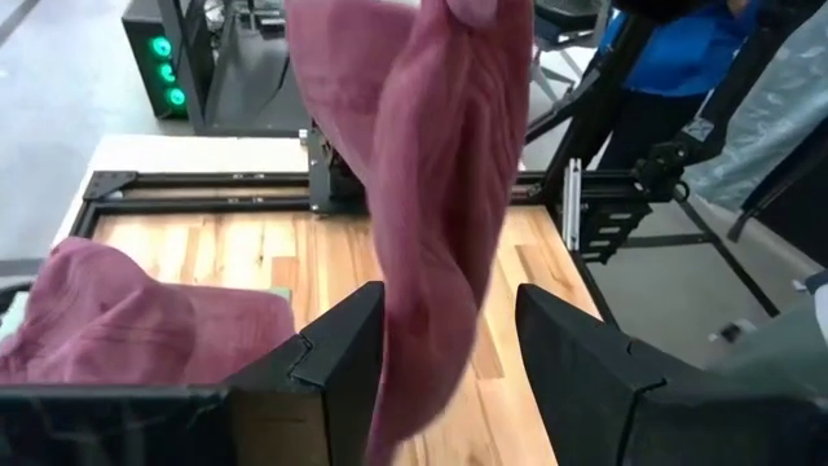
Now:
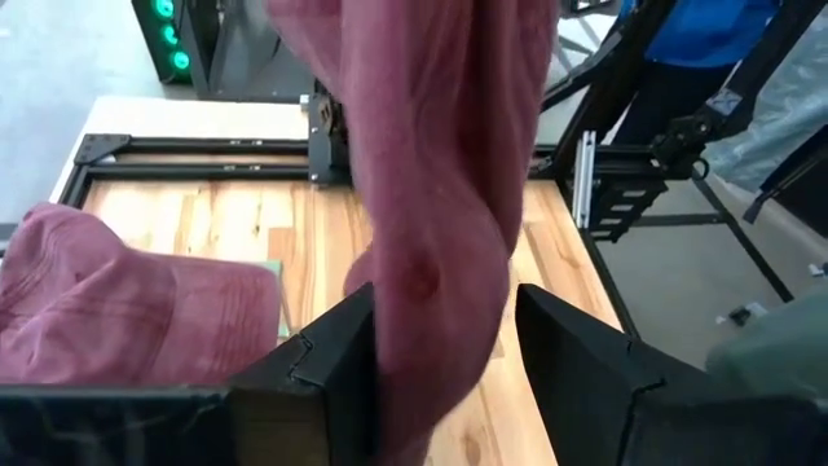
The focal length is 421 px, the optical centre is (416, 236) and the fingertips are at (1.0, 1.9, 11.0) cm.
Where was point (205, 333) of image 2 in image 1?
[224, 356]
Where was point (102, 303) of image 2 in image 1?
[129, 331]
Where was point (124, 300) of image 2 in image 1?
[149, 328]
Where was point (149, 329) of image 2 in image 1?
[172, 354]
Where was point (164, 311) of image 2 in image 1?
[186, 337]
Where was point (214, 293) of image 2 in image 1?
[231, 319]
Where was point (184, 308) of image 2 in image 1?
[204, 334]
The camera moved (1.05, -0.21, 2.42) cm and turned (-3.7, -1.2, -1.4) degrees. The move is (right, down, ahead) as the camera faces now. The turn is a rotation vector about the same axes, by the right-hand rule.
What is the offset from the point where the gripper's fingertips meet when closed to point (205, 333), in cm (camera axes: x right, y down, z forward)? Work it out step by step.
In image 1: (224, 356)
Lens distortion: small
Corrected for the turn = (224, 356) rotated by (3.7, 1.2, 1.4) degrees = (235, 322)
Disparity in x = 235 - 205 = 30 px
Pixels from centre = 235 - 416 = -181 px
Depth = (focal length × move right - pixels from centre × move ahead) / disparity = (421 × 1.05 - (-181) × 2.42) / 30 = (442.05 - (-438.02)) / 30 = 880.07 / 30 = 29.3 cm
Right of the camera ≈ -14.9 cm
Down from the camera ≈ 6.8 cm
From the fingertips = (right, down, depth) - fingertips = (-14.9, 6.8, 29.3) - (1.0, 1.9, 11.0) = (-15.9, 4.9, 18.3) cm
Is that point where the fingertips would close? no
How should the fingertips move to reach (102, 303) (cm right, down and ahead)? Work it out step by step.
In image 1: (129, 331)
Lens distortion: small
Corrected for the turn = (129, 331) rotated by (3.7, 1.2, 1.4) degrees = (143, 295)
Disparity in x = 143 - 102 = 41 px
Pixels from centre = 143 - 416 = -273 px
Depth = (focal length × move right - pixels from centre × move ahead) / disparity = (421 × 1.05 - (-273) × 2.42) / 41 = (442.05 - (-660.66)) / 41 = 1102.71 / 41 = 26.9 cm
Right of the camera ≈ -20.4 cm
Down from the camera ≈ 4.3 cm
From the fingertips = (right, down, depth) - fingertips = (-20.4, 4.3, 26.9) - (1.0, 1.9, 11.0) = (-21.4, 2.4, 15.9) cm
Is that point where the fingertips would close? no
